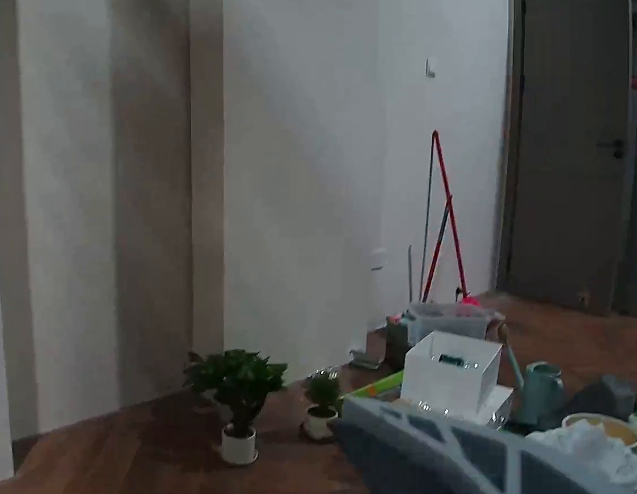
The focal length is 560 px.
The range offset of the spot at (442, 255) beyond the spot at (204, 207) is 5.0 ft.
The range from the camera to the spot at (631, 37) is 11.2 ft.
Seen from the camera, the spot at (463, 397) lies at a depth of 5.3 ft.
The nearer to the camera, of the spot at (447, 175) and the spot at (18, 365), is the spot at (18, 365).
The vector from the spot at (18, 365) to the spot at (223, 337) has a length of 2.4 ft.
